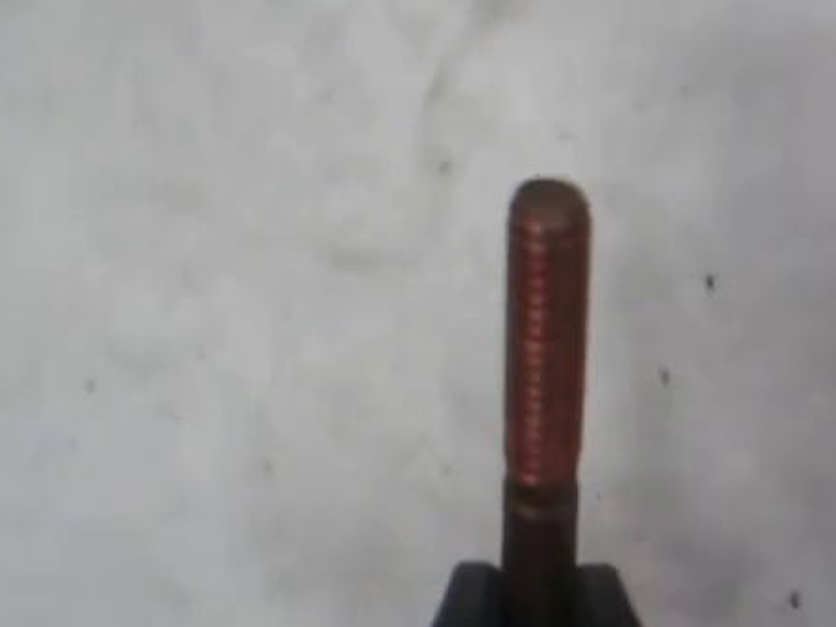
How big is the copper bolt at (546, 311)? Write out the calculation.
Real size ≈ 3.2 cm
Edges: (540, 485), (551, 182)
Size in pixels = √((551 − 540)² + (485 − 182)²) = 303 px
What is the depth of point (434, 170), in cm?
12.7
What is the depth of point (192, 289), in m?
0.140
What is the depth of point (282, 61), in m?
0.125
